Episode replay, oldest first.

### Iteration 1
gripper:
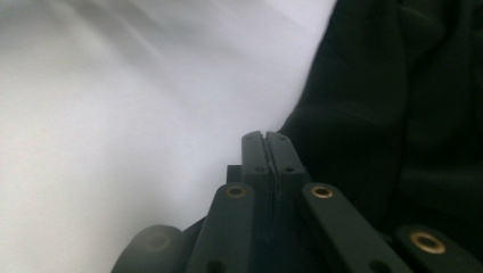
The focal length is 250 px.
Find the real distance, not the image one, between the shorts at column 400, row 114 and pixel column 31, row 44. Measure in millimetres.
264 millimeters
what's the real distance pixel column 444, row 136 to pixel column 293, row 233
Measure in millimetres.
115 millimeters
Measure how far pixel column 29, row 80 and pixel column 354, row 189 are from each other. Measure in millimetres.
217 millimeters
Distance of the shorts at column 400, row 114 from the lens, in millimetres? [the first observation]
145 millimeters
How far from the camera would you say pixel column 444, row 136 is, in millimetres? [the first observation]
136 millimeters

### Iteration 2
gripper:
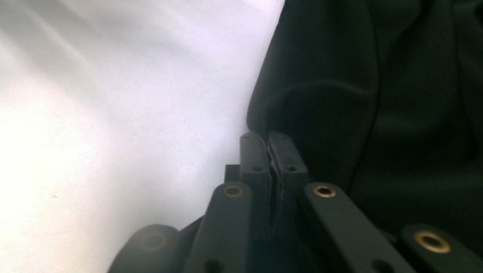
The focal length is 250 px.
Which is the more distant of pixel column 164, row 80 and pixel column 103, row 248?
pixel column 164, row 80
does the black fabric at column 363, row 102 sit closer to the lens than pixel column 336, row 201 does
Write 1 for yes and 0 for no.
0
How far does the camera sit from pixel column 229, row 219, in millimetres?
61 millimeters
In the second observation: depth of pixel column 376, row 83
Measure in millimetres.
147 millimeters
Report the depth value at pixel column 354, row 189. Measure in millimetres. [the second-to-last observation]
114 millimeters
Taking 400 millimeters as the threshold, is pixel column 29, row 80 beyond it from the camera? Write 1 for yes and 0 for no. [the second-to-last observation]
0
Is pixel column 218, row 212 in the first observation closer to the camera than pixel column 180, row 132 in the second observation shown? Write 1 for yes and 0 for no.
1
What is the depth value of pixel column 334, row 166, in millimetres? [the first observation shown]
124 millimeters
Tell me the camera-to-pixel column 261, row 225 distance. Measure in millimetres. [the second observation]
79 millimeters
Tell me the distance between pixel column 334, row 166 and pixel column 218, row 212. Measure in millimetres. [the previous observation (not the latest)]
81 millimeters
